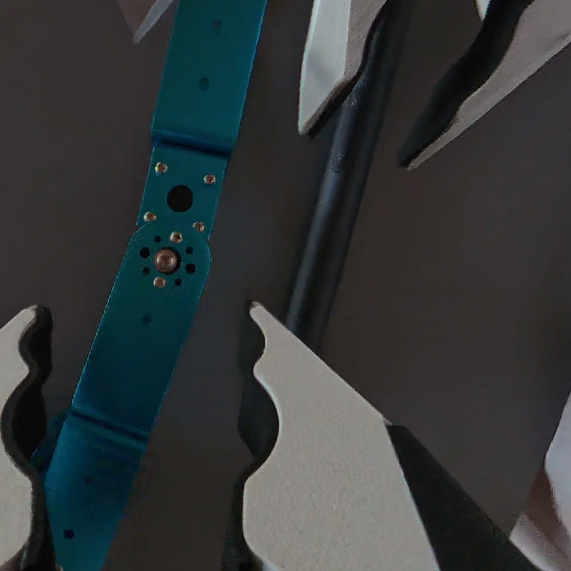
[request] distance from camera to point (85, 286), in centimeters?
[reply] 22.1 cm
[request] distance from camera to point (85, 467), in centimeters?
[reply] 14.6 cm
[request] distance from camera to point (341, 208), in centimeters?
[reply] 22.5 cm
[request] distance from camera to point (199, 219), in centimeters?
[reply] 17.0 cm
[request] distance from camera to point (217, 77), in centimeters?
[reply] 17.0 cm
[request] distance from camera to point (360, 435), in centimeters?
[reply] 9.4 cm
